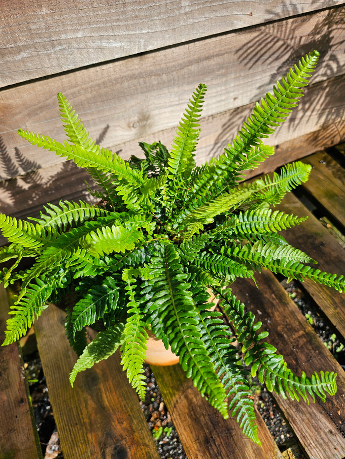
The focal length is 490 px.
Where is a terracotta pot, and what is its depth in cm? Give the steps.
Pixel: (160, 350)
Endpoints: (148, 363), (215, 297)
Apparent span = sqrt((215 - 148)^2 + (363 - 297)^2) = 94 px
Physical span ≈ 14.2 cm
Distance from the camera = focal length * physical span / apparent span = 490 * 14.2 / 94 = 74.0 cm
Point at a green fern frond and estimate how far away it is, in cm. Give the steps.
Pixel: (182, 321)
Endpoints: (155, 258), (223, 415)
Apparent span = sqrt((223 - 155)^2 + (415 - 258)^2) = 171 px
Physical span ≈ 19.2 cm
Distance from the camera = focal length * physical span / apparent span = 490 * 19.2 / 171 = 55.0 cm
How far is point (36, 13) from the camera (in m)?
0.63
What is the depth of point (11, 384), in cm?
75.7
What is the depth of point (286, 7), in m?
0.76
